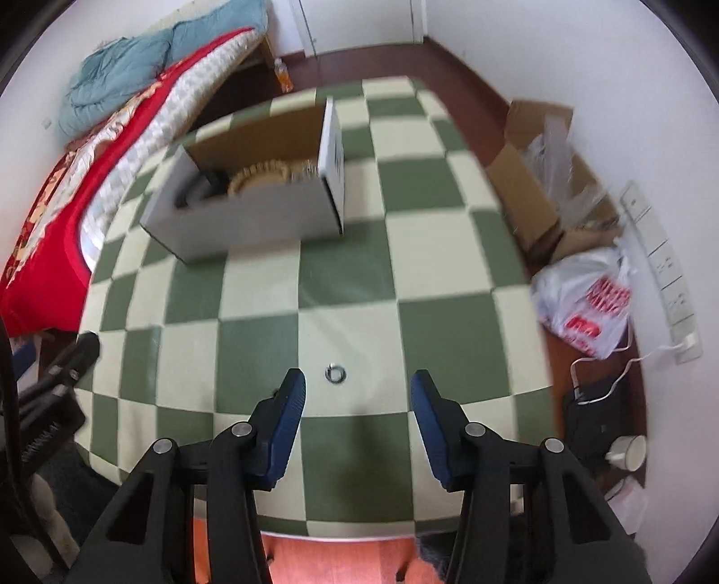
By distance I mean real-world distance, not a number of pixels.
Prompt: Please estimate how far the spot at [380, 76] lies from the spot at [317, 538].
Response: 181.2 centimeters.

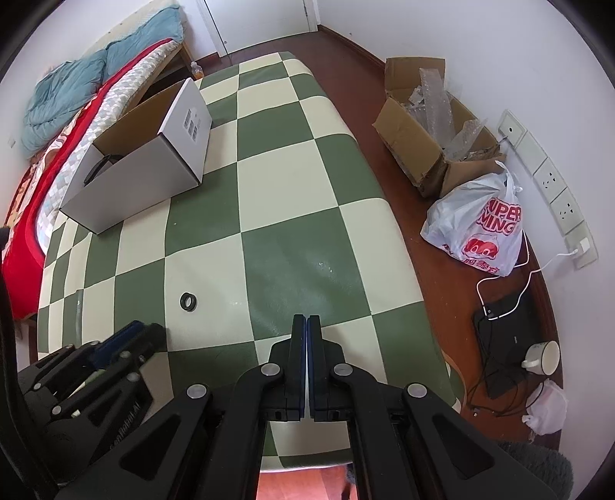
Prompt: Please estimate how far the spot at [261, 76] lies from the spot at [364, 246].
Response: 31.5 centimeters.

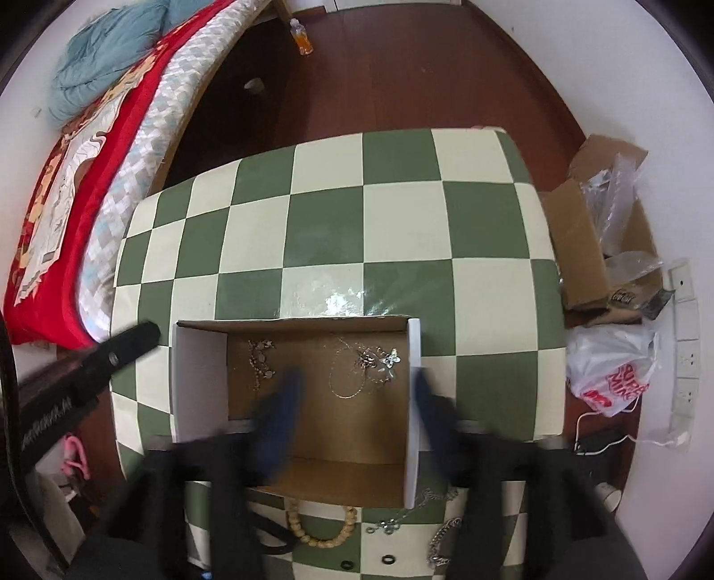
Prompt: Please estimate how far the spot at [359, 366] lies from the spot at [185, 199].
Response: 31.1 centimeters.

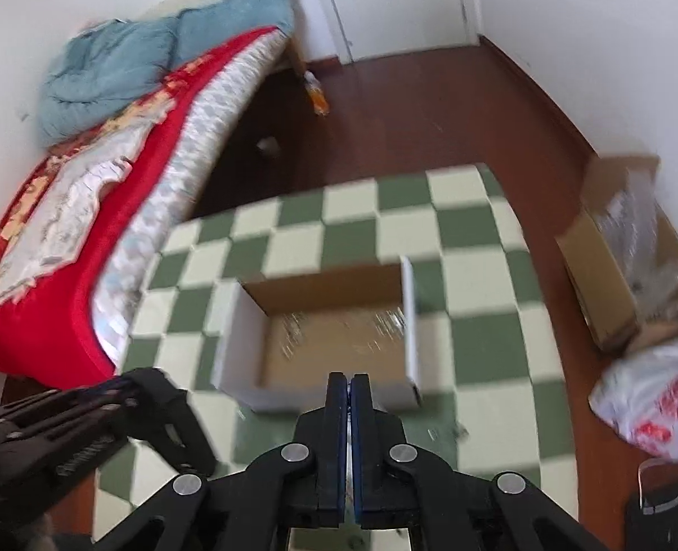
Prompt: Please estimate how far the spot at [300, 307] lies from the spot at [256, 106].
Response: 195.4 centimeters.

